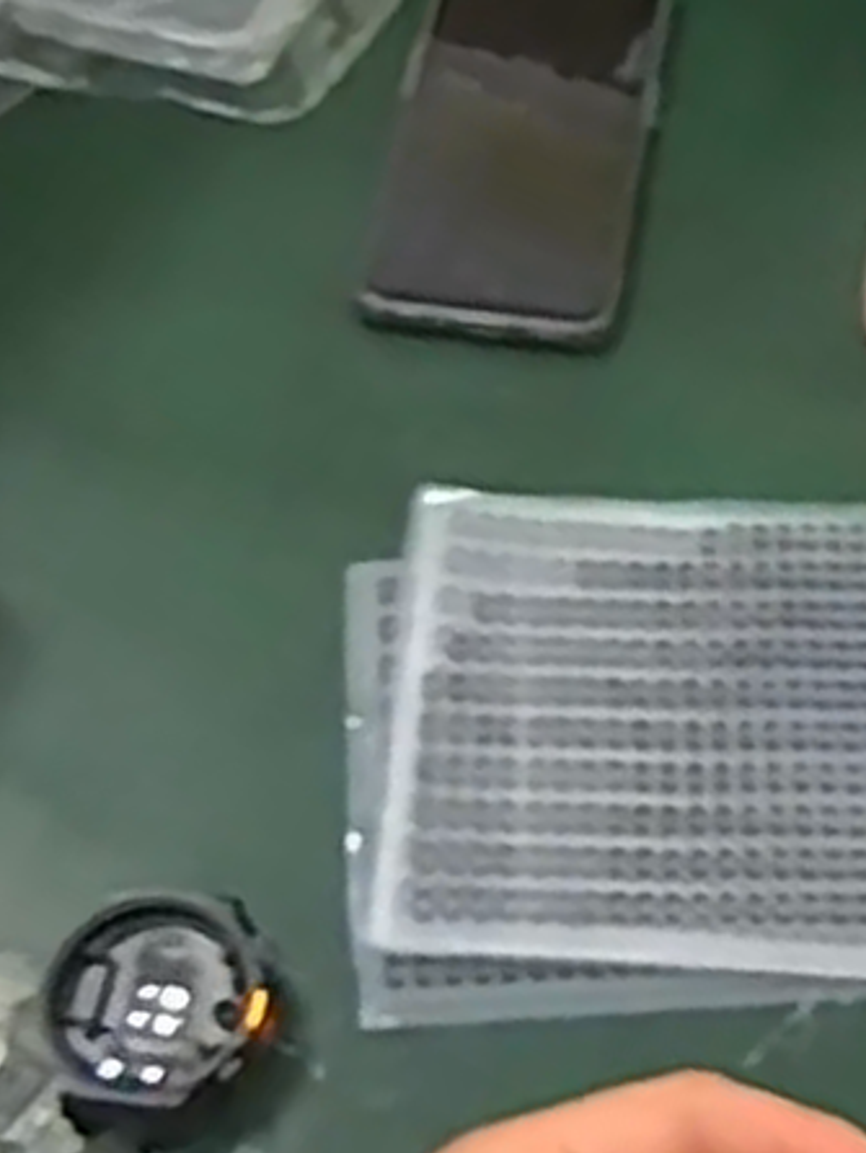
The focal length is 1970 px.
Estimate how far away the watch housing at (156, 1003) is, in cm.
44.3
